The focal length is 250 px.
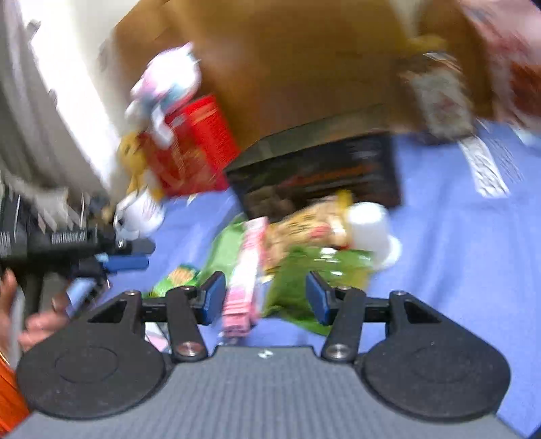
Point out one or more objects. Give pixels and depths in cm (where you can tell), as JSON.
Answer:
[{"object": "pink packet", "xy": [244, 280]}, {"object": "dark box", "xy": [318, 172], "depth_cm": 25.4}]

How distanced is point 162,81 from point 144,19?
0.25 metres

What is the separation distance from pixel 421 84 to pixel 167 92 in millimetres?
423

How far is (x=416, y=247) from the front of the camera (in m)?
0.17

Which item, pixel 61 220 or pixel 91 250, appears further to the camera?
pixel 61 220

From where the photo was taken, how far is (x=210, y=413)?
36 mm

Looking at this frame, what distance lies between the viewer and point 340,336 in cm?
6.2

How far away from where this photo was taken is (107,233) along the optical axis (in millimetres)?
211

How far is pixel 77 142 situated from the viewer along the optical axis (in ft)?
2.15

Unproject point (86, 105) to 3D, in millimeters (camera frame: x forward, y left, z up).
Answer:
(652, 611, 386)

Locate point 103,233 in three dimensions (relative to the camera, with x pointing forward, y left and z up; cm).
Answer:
(20.5, 15.2, -1.5)

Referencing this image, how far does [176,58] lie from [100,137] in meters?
0.49

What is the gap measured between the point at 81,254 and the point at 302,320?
0.694 feet

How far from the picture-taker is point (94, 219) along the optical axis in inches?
28.81

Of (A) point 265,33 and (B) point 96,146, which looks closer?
(A) point 265,33

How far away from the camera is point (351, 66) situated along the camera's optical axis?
1.179ft

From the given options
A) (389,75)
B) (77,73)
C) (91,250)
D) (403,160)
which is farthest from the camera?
(77,73)

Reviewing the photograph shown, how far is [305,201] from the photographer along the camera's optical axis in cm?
28.2
